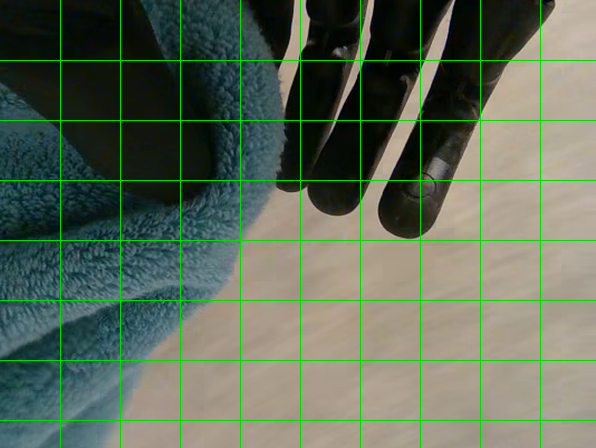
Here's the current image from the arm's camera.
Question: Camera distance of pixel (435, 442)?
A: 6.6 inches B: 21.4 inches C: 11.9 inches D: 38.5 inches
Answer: B: 21.4 inches

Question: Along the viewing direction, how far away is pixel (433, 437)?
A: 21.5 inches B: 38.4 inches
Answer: A: 21.5 inches

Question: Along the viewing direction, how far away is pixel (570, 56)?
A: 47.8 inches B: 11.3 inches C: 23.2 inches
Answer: C: 23.2 inches

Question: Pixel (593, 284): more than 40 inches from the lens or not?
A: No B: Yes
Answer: A: No

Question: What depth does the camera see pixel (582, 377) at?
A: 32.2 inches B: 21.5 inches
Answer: B: 21.5 inches

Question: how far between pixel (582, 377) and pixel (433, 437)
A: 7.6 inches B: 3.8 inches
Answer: A: 7.6 inches

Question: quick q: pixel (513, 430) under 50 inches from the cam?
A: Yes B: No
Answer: A: Yes

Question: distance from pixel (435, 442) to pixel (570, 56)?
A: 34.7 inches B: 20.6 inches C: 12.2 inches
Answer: B: 20.6 inches

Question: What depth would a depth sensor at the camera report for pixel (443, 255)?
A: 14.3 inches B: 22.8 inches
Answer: B: 22.8 inches

